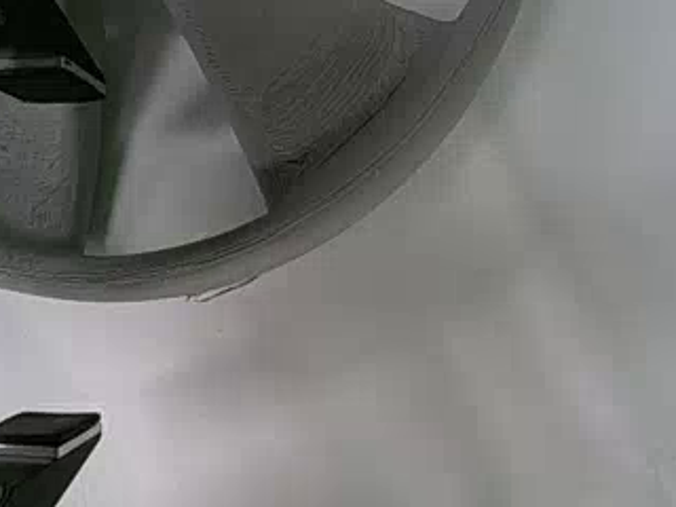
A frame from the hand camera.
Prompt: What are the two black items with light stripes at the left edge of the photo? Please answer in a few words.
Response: The fingers of a gripper

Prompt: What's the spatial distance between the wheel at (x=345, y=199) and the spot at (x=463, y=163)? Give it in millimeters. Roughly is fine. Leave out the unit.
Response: 65

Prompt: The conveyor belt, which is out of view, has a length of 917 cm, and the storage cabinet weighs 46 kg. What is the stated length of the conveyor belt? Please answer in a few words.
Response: 917 cm

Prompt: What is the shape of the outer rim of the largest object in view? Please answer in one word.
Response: Circular

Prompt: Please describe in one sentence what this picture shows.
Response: The picture shows part of a grey, spoked, wheel-like object on a pale, softly shaded surface, with two black gripper fingers at the left edge.

